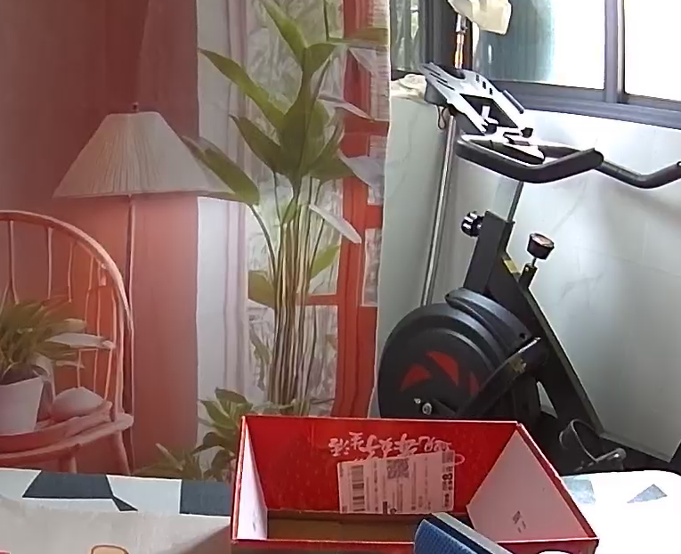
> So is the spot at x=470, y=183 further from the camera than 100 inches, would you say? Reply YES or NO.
NO.
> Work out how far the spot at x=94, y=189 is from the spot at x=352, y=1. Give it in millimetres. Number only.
564
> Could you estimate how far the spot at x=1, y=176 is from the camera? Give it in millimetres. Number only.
805
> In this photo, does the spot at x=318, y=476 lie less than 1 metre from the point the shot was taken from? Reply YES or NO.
YES.
